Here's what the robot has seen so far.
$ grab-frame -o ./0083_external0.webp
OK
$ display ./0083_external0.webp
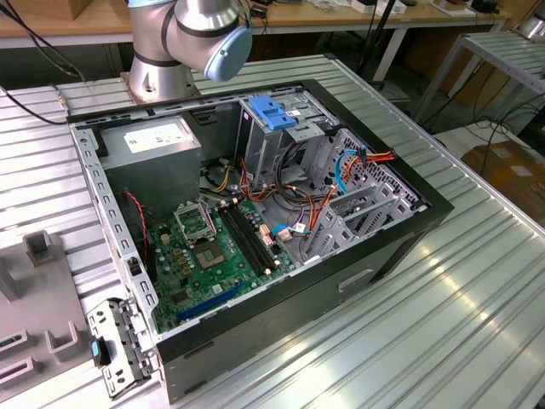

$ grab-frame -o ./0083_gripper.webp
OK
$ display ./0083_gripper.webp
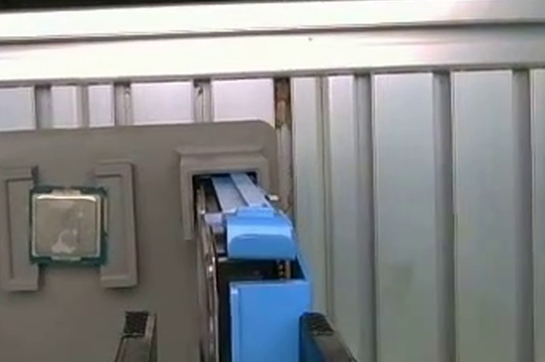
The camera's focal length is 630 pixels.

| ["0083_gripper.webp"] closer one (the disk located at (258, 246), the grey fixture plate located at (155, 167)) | the disk |
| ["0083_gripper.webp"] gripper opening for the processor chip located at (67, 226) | 3.5 cm |
